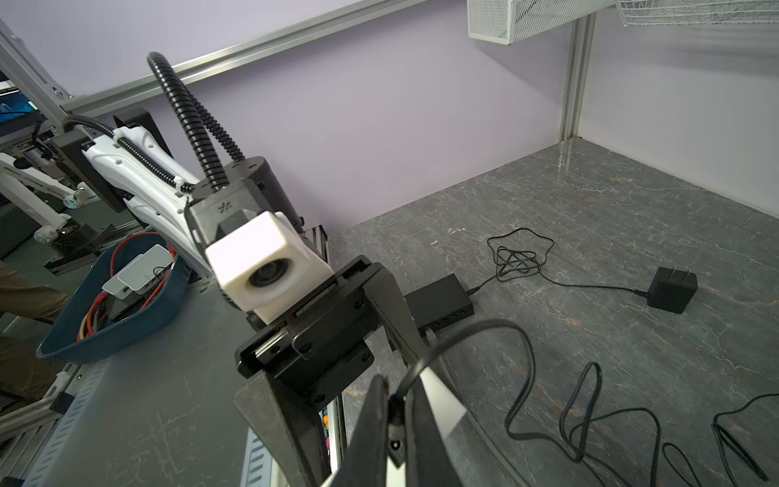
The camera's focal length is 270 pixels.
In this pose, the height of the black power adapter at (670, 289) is 50 mm.
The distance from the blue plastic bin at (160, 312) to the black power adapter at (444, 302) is 585 mm.
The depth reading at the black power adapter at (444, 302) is 435 mm.
